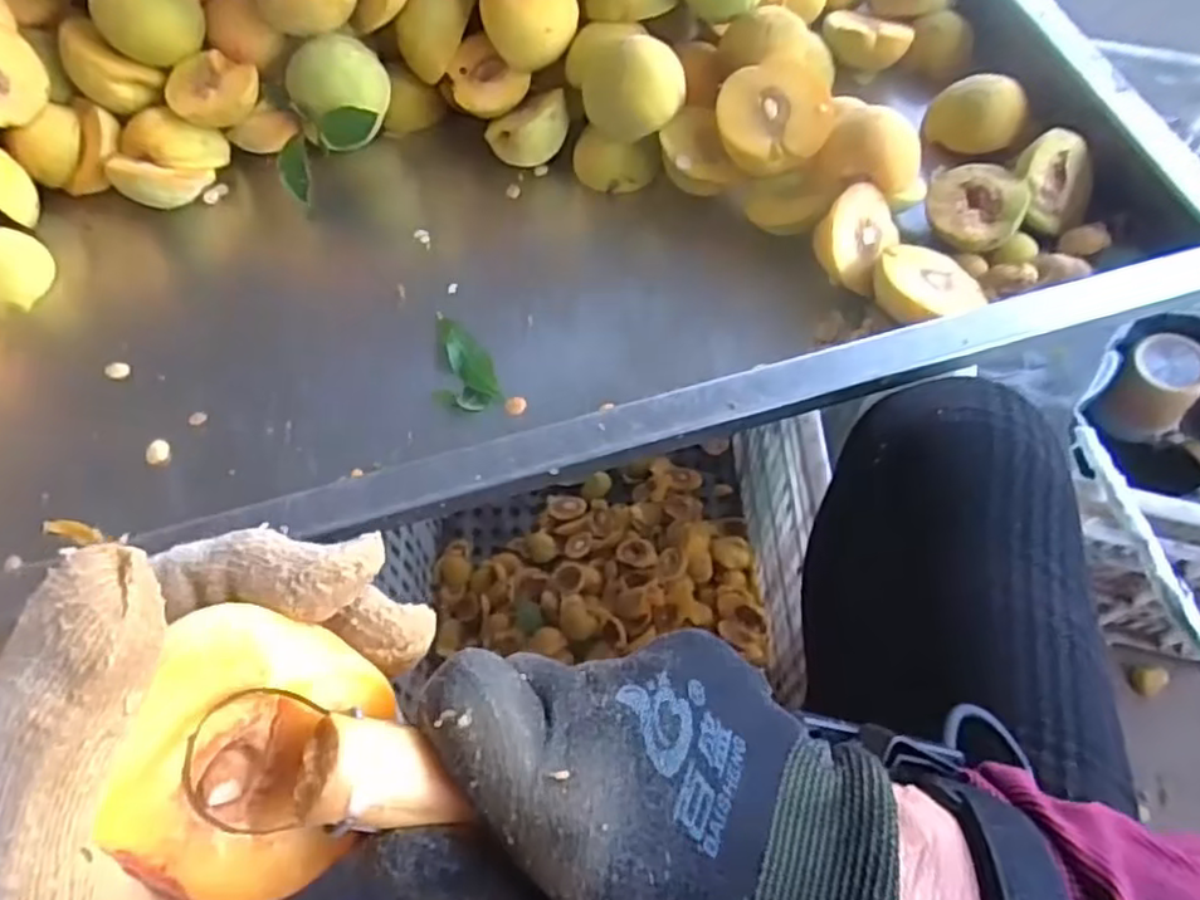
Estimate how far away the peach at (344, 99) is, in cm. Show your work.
Edges: (337, 33), (337, 152)
Physical size ≈ 8.1 cm
Apparent size = 152 − 33 = 119 px
Focal length ≈ 810 px
Distance = focal length × physical size / apparent size = 810 × 8.1 / 119 = 55.1 cm
